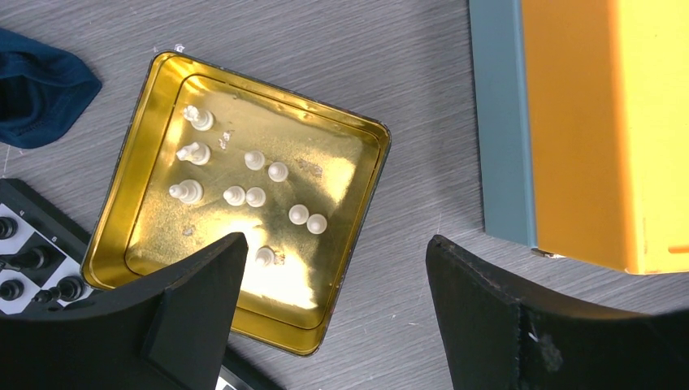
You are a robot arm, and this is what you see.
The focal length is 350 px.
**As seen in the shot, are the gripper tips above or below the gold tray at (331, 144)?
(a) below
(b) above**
(a)

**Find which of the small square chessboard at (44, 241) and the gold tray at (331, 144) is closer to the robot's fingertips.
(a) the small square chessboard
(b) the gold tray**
(b)

